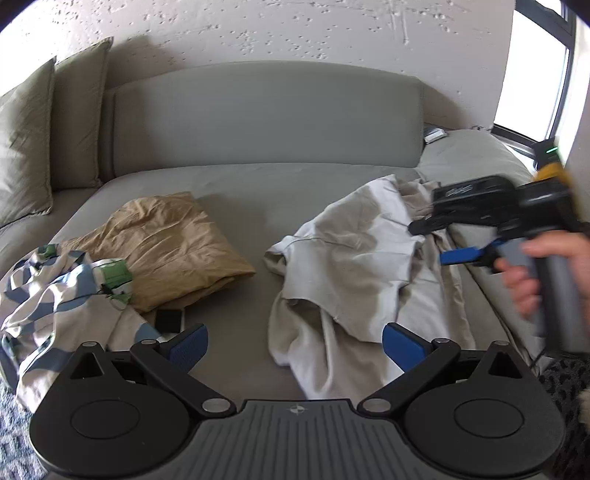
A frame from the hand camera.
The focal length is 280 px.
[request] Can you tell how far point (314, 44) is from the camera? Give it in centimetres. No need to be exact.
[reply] The distance from the camera to point (314, 44) is 58 cm.
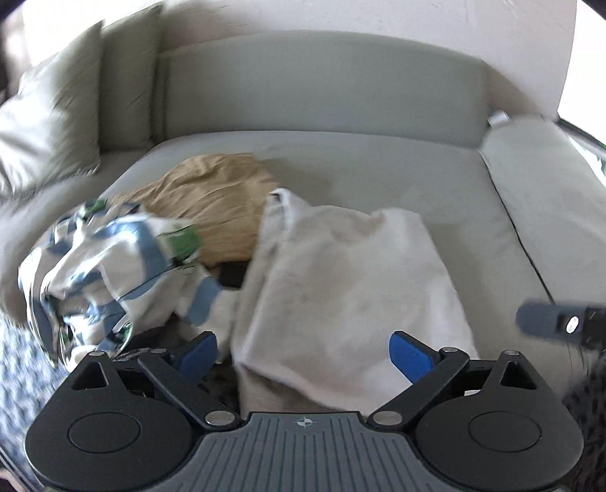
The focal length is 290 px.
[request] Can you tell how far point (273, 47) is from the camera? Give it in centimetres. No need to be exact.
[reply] The distance from the camera to point (273, 47) is 60 cm.
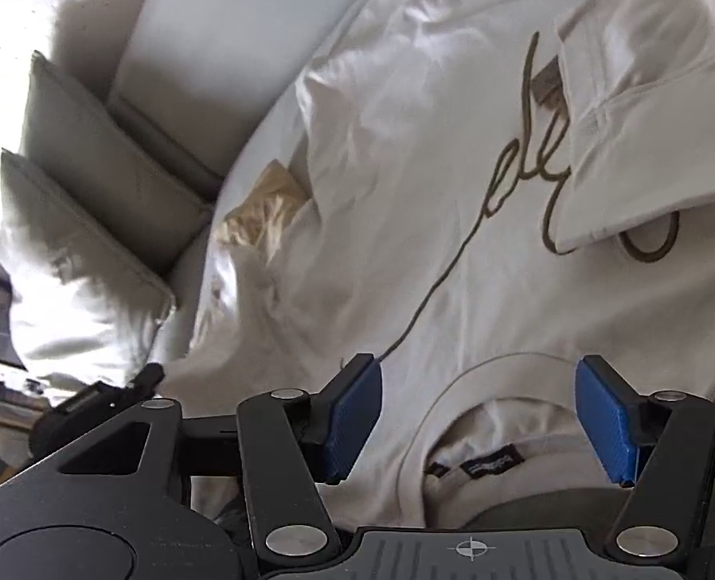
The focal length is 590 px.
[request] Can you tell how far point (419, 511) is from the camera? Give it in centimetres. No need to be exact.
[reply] The distance from the camera to point (419, 511) is 26 cm.
